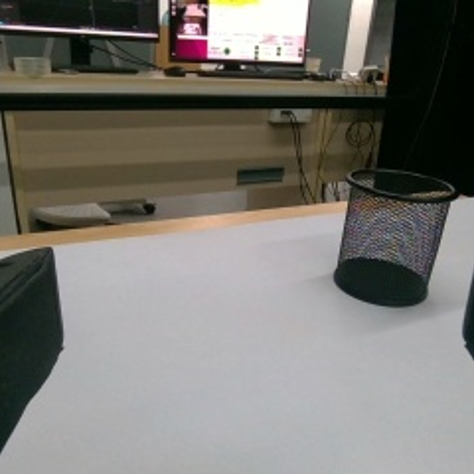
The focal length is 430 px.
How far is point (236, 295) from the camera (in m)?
0.369
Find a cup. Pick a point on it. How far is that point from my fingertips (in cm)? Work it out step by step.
Where the fingertips would meet: at (252, 265), depth ≈ 11.4 cm
Cup: at (399, 200), depth ≈ 32.4 cm
Ahead = object depth - fingertip depth = 32.4 - 11.4 = 21.0 cm
Right of the fingertips ≈ 12.9 cm
Down from the fingertips ≈ -3.5 cm
Straight-line distance = √(ahead² + right² + down²) = √(21.0² + 12.9² + (-3.5)²) = 24.9 cm
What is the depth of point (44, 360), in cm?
8.4
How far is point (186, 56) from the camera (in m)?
1.755
